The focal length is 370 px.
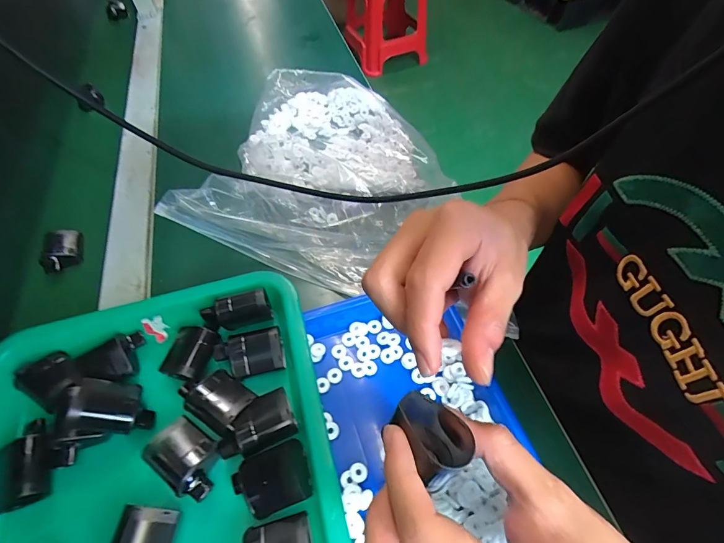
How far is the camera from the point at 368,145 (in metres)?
0.52

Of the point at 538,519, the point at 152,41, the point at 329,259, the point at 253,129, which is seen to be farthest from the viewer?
the point at 152,41

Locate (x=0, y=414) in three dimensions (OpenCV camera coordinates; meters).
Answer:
(-0.286, 0.113, 0.293)

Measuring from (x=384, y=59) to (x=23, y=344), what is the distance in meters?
2.28

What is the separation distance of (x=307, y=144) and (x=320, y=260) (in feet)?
0.72

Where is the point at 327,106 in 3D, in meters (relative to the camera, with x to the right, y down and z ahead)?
(-0.055, -0.262, 0.588)

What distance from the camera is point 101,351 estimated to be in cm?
31.1

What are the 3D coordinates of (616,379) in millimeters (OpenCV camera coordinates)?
(179, 76, 260)

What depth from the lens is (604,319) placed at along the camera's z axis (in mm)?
267

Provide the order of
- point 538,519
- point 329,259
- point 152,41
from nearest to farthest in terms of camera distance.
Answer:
point 538,519
point 329,259
point 152,41

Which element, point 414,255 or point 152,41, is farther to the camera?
point 152,41

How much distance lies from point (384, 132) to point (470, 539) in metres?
0.50

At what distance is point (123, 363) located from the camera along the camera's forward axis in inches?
12.27

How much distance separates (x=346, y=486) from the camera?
0.29m

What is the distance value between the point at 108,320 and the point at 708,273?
1.402 feet

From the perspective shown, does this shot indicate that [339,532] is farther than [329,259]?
No

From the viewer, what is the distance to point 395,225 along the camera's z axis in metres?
0.43

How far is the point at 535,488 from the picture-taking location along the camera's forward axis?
156 mm

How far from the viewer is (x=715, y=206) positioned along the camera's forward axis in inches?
7.50

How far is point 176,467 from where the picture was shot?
255mm

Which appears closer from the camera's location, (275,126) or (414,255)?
(414,255)

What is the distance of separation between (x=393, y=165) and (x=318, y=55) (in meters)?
0.44

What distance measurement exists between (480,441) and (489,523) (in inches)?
1.28
